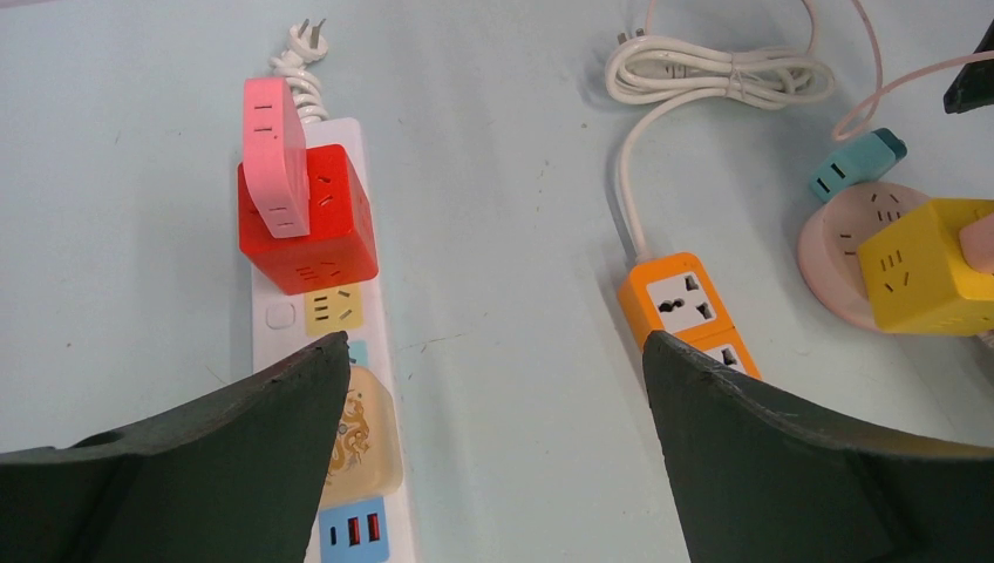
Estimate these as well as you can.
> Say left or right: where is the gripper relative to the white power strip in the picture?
Right.
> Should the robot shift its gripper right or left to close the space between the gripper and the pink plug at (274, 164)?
Left.
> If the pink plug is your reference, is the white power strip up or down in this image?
Down.
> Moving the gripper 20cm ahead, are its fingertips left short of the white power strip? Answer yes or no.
No.
